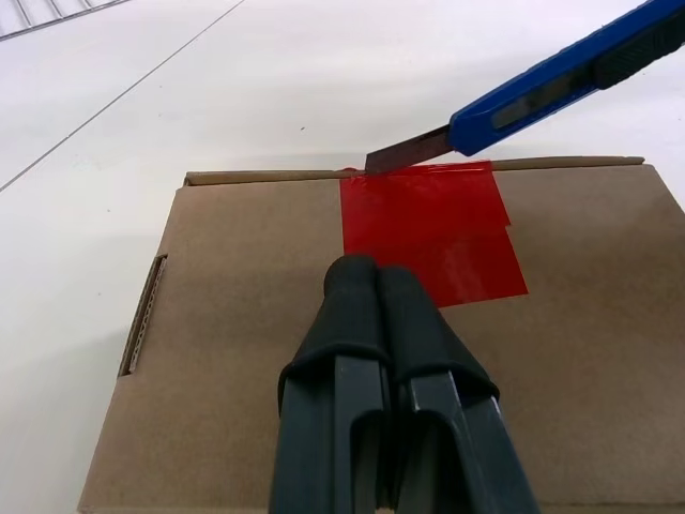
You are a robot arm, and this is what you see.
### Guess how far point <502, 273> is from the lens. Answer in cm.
11.5 cm

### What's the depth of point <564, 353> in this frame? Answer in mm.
100 mm

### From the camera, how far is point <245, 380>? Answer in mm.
97 mm

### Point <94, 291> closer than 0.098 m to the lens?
No

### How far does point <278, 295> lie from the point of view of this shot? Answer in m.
0.114 m

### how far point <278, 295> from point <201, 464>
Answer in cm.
4.5 cm

